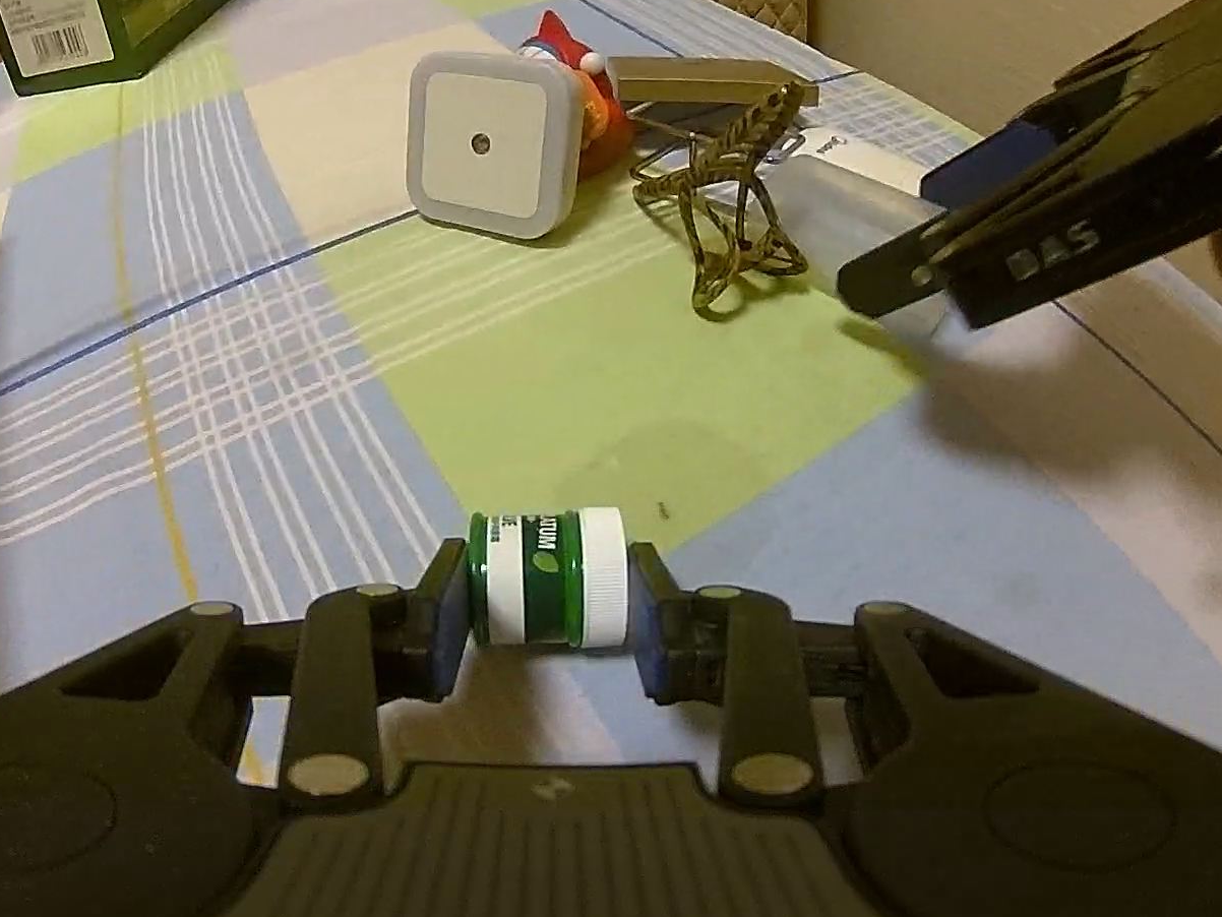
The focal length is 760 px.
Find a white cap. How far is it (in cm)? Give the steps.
Pixel: (602, 523)
Opposite edges: (602, 507), (604, 646)
Size in the image = sqrt((604 - 602)^2 + (646 - 507)^2) = 139 px
True size ≈ 2.9 cm
Depth = focal length * true size / size in the image = 760 * 2.9 / 139 = 15.9 cm
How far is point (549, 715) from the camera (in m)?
0.159
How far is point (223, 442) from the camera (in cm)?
21.7
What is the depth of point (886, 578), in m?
0.177
